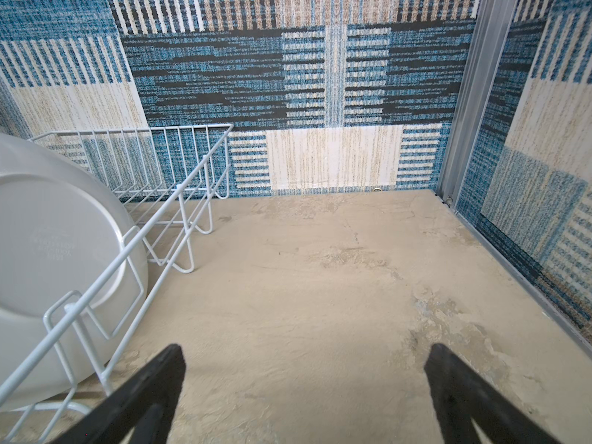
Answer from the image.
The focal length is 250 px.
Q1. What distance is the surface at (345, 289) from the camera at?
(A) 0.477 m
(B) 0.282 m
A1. B

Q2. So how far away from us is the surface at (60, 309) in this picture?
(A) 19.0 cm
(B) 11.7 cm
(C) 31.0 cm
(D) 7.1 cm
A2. A

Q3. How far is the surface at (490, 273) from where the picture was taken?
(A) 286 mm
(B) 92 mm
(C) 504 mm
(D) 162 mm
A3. A

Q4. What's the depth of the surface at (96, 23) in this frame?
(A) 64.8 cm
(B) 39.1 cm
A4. B

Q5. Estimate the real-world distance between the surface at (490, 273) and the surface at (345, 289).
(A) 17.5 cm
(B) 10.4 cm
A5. A

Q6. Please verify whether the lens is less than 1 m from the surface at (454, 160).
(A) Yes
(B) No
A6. A

